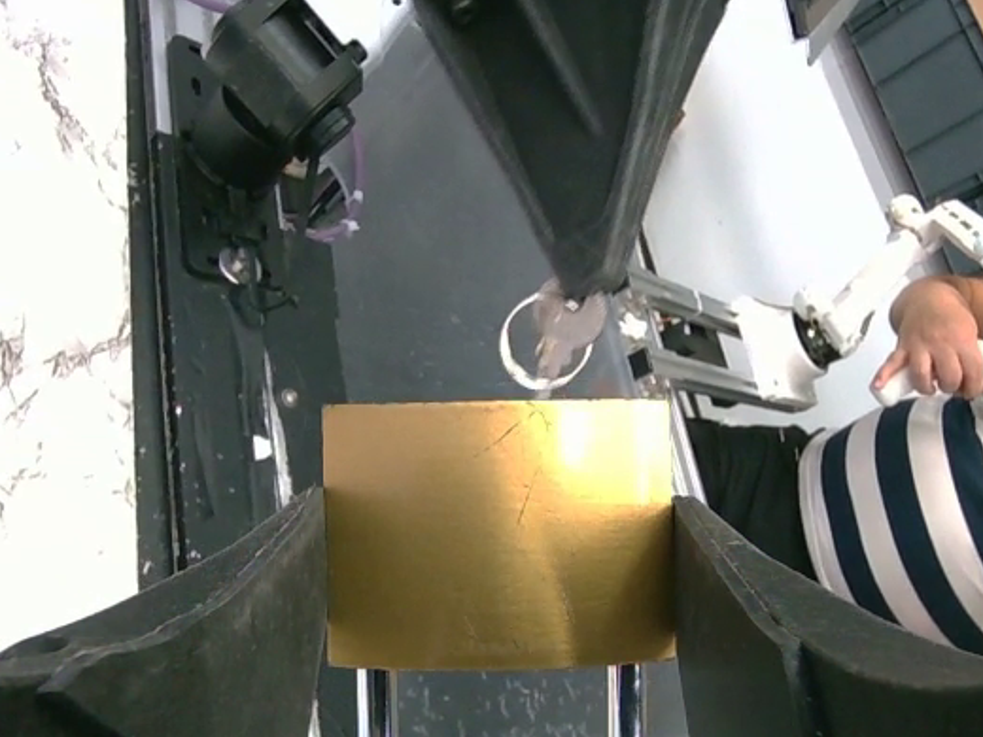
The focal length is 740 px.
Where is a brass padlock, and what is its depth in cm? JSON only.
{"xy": [503, 530], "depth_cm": 13.4}
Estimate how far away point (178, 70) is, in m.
0.527
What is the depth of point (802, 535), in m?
0.998
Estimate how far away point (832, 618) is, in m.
0.085
